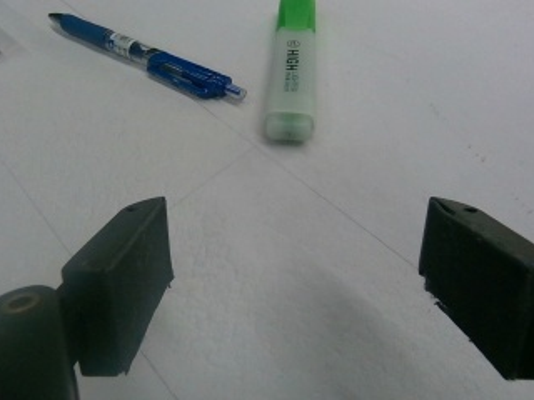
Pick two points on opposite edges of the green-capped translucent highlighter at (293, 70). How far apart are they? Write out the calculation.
Actual size ≈ 2.2 cm
Opposite edges: (272, 70), (314, 70)
Apparent size = 314 - 272 = 42 px
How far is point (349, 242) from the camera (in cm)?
14.7
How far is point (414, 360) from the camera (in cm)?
12.2
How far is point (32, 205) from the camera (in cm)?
15.8
